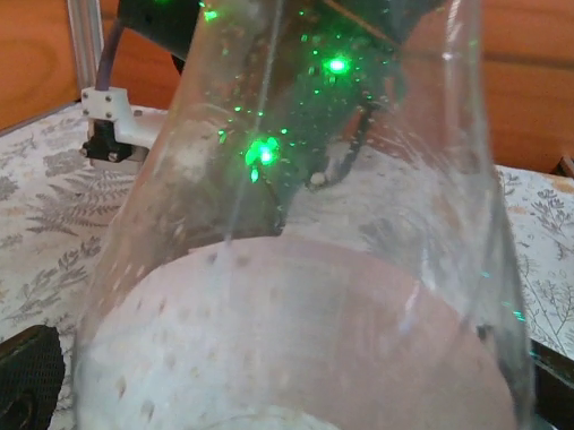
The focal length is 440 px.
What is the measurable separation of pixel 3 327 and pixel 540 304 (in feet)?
1.28

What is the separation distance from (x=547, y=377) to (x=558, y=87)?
0.61 m

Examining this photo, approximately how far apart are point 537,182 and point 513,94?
125 millimetres

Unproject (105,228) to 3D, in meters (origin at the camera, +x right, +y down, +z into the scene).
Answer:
(-0.164, 0.012, 0.392)

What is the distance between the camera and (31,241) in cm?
36.4

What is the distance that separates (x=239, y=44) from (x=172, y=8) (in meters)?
0.03

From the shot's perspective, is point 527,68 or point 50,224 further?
point 527,68

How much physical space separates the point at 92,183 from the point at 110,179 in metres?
0.02

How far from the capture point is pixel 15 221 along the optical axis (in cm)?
38.8

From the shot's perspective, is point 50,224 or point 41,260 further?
point 50,224

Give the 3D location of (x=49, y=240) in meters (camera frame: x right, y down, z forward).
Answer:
(-0.205, 0.022, 0.368)

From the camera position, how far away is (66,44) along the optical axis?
0.68 meters

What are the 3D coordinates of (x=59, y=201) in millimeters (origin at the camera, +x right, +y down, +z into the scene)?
(-225, -13, 422)

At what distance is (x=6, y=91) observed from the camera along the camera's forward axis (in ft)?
1.94

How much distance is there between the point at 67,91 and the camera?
708 mm

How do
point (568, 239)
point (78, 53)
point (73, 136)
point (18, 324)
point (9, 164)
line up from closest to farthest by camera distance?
point (18, 324) < point (568, 239) < point (9, 164) < point (73, 136) < point (78, 53)

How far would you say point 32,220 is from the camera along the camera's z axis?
0.39 meters

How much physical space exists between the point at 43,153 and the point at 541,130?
25.22 inches

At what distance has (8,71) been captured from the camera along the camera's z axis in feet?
1.93

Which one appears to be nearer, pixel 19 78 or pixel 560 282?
pixel 560 282

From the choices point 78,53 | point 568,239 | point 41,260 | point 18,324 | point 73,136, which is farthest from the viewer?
point 78,53

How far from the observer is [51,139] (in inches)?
21.52

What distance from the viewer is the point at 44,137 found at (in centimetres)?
54.9
